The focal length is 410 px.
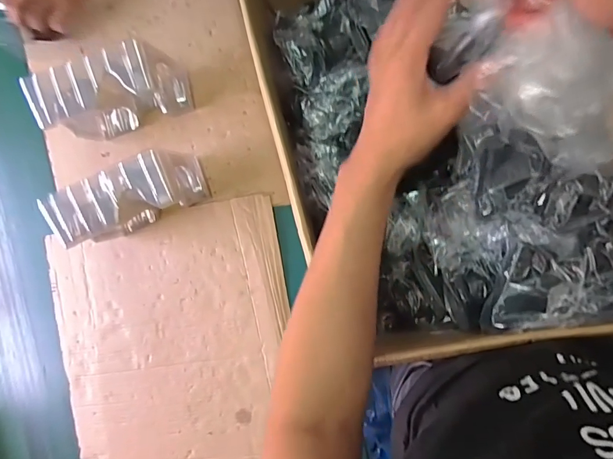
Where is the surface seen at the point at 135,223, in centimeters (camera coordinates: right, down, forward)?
(-25.8, -0.9, 61.5)

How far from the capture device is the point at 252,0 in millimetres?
479

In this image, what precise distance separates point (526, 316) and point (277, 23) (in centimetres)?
46.8

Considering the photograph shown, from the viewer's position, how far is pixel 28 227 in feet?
2.243

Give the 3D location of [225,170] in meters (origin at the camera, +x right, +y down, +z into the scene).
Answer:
(-0.121, -0.088, 0.610)

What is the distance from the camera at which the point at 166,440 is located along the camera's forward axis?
0.625 m

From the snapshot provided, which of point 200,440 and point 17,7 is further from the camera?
point 200,440

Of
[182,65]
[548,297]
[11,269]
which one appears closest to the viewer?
[548,297]

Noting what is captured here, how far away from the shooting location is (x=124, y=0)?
0.621 m

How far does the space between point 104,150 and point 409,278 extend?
0.495 metres

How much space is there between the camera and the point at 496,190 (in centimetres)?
42.5

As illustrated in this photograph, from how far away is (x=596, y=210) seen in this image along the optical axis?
410 mm

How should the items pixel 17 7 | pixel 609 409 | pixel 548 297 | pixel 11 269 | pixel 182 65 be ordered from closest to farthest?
pixel 609 409, pixel 548 297, pixel 17 7, pixel 182 65, pixel 11 269

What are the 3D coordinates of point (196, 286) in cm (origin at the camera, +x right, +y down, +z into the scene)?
(-16.6, 8.6, 61.8)

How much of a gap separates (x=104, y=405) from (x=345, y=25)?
65.4 cm

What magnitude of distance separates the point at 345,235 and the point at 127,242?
1.432ft

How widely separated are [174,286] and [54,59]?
0.399m

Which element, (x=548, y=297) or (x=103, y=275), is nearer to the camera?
(x=548, y=297)

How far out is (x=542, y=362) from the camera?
1.271ft

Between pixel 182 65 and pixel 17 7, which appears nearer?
pixel 17 7

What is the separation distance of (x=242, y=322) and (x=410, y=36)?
453mm

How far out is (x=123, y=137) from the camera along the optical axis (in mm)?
630

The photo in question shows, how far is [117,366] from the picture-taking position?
2.093ft
